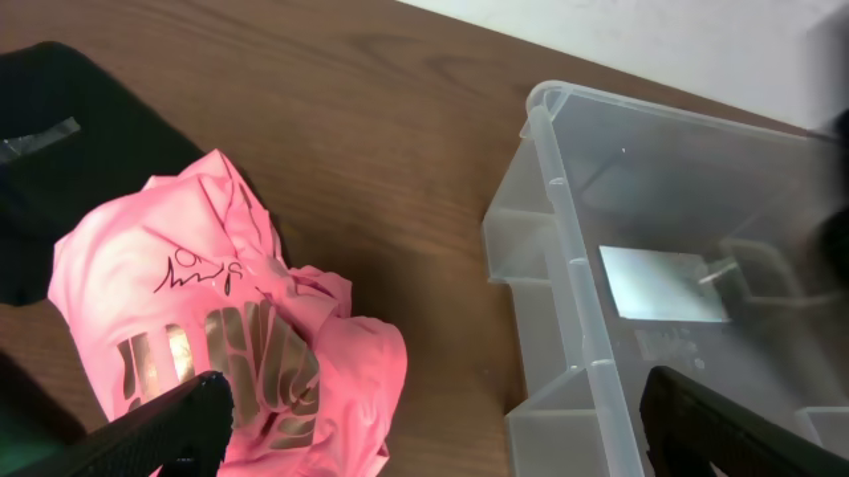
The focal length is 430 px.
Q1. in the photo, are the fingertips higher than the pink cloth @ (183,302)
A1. no

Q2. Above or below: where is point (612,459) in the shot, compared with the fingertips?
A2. below

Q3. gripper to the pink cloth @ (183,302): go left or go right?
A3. left

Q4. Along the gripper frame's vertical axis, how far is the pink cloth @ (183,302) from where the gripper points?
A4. 6.0 cm down

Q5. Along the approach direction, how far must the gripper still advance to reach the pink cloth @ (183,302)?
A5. 12.1 cm

